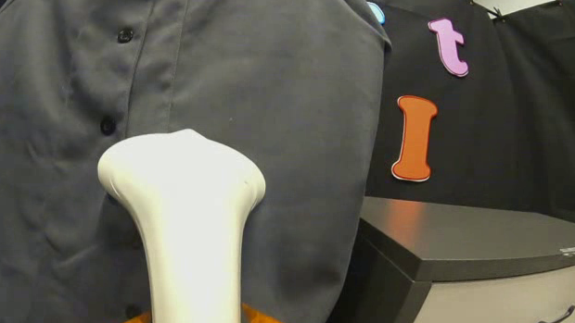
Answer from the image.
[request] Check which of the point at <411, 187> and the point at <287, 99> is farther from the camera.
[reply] the point at <411, 187>
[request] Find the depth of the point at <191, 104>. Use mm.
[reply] 238 millimeters
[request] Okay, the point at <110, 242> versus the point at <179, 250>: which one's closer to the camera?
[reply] the point at <179, 250>
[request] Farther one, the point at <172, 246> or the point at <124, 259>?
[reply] the point at <124, 259>
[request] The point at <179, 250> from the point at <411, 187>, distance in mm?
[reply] 1058 millimeters
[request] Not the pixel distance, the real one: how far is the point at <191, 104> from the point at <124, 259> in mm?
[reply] 158 millimeters
